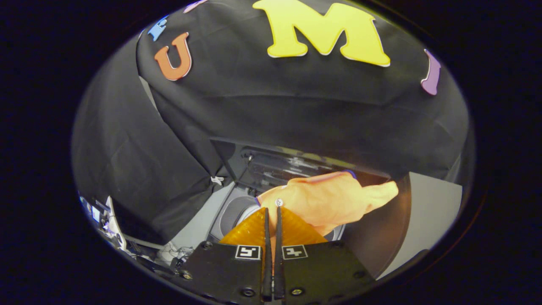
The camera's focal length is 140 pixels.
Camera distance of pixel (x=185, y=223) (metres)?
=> Approx. 0.974 m.
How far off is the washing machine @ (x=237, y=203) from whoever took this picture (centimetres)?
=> Approx. 40.7 cm.
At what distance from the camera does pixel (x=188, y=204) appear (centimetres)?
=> Approx. 102.9 cm.
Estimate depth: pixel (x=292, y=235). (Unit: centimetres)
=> Approx. 8.5 cm.
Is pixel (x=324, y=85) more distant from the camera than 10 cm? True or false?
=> True.
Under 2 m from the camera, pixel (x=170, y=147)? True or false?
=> True.
